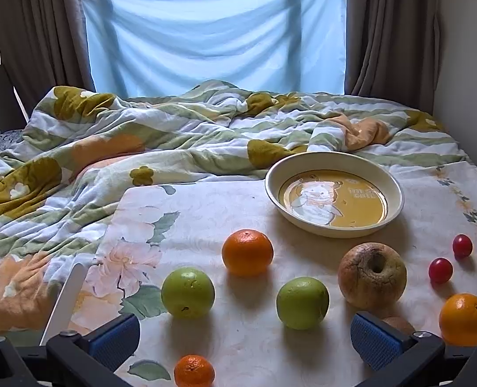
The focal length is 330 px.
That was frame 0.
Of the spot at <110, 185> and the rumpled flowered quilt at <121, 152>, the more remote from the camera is the rumpled flowered quilt at <121, 152>.
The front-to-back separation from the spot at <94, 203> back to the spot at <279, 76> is eighty centimetres.
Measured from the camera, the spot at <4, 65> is one hundred twenty-seven centimetres away.
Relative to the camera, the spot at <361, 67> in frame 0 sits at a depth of one hundred forty-two centimetres.
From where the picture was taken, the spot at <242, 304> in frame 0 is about thirty-three centimetres away.
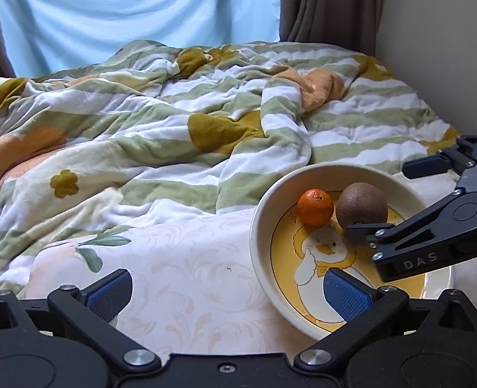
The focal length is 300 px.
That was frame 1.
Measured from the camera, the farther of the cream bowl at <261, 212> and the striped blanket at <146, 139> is the striped blanket.
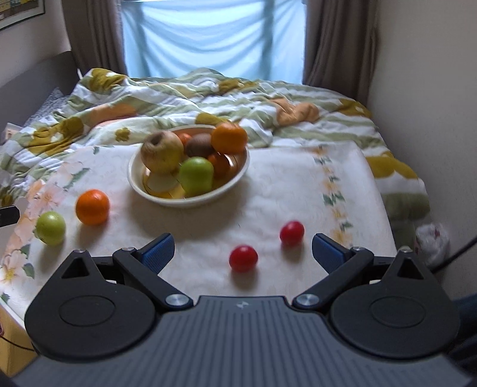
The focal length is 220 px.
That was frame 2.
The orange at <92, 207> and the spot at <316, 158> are thirty-eight centimetres apart.
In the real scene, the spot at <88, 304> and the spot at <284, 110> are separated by ninety-one centimetres, point to point.
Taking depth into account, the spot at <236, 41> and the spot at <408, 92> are one hundred ten centimetres apart.
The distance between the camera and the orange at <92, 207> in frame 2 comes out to twenty-six centimetres.
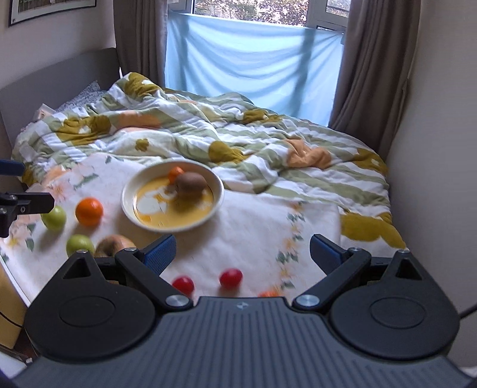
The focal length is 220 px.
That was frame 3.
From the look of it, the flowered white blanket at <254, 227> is thirty-nine centimetres from the camera.
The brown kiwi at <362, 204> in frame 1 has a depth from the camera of twenty-five centimetres.
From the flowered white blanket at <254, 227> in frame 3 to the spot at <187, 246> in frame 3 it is twelve centimetres.
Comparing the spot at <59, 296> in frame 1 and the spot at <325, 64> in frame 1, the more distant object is the spot at <325, 64> in frame 1.
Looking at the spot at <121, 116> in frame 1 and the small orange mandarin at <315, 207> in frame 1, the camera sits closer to the small orange mandarin at <315, 207> in frame 1.
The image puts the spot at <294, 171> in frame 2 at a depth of thirty-seven centimetres.
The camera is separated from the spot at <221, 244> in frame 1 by twenty-eight centimetres.
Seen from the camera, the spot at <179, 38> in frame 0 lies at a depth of one hundred forty-nine centimetres.
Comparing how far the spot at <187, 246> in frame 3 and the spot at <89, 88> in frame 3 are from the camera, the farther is the spot at <89, 88> in frame 3.
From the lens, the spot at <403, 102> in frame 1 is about seventy-seven centimetres away.
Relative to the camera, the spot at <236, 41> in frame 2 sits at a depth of one hundred twenty-seven centimetres.
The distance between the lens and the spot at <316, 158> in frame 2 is forty centimetres.
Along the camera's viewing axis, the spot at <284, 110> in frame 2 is eighty-six centimetres out.
